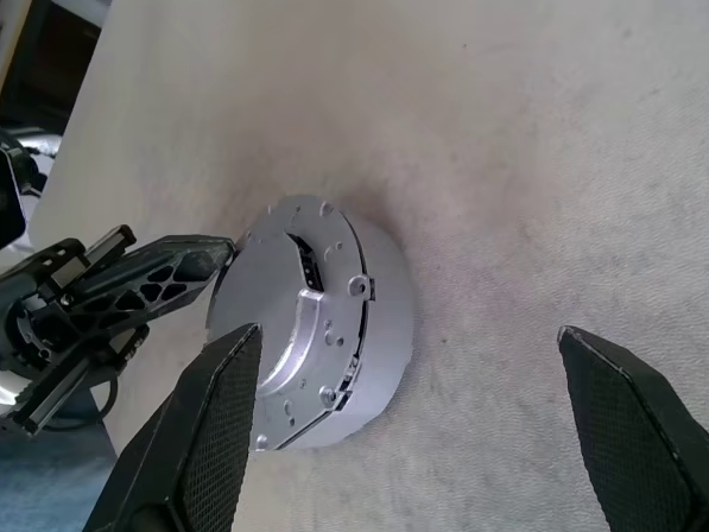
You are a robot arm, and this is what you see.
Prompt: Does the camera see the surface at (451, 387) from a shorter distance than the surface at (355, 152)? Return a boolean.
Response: true

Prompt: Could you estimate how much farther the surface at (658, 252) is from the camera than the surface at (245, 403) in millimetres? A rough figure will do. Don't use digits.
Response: thirty-five millimetres

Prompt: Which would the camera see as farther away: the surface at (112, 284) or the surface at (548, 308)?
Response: the surface at (112, 284)

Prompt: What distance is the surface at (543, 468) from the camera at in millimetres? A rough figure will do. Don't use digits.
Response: one hundred thirty-two millimetres

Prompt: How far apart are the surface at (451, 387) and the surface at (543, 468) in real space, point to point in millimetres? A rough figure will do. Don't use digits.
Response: thirty-seven millimetres

